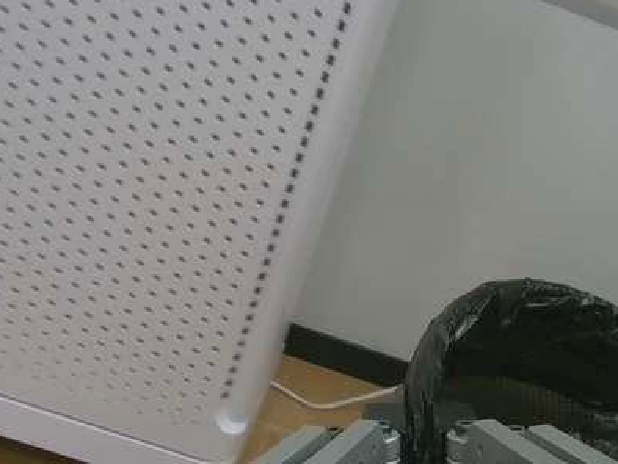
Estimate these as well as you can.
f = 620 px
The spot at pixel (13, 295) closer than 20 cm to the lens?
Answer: nope
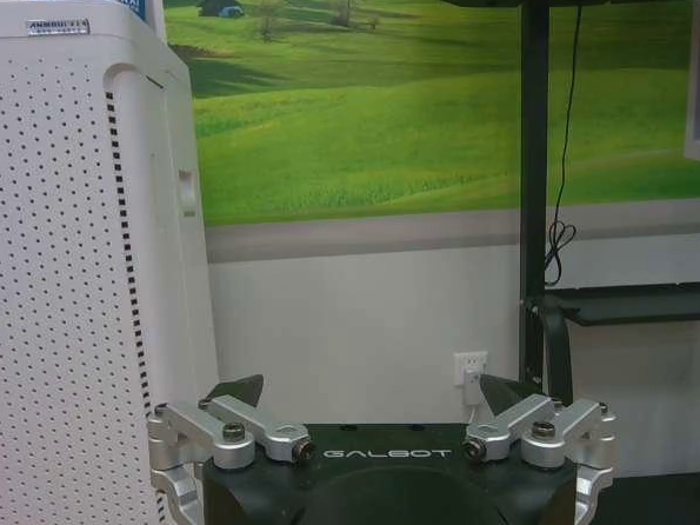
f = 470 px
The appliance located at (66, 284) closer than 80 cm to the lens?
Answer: yep
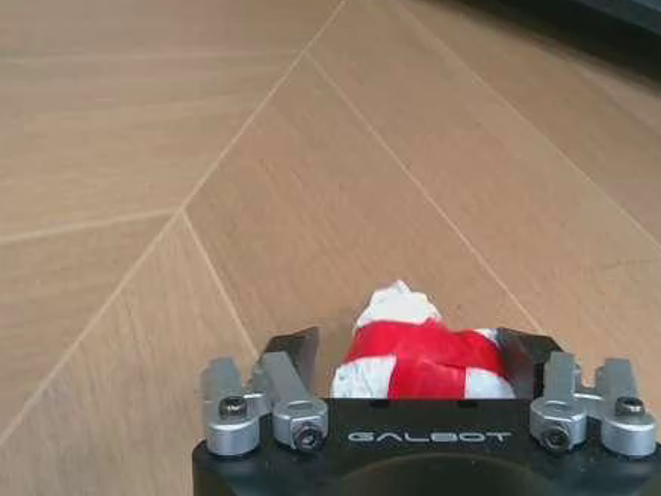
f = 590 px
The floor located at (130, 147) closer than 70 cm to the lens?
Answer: yep
